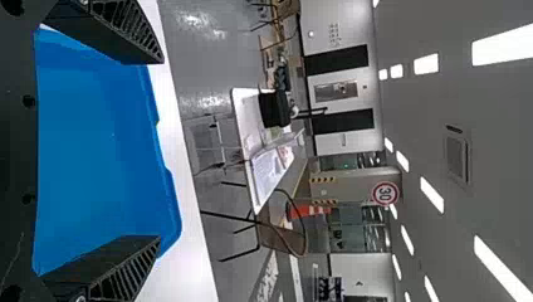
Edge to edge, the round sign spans 1.5 feet.
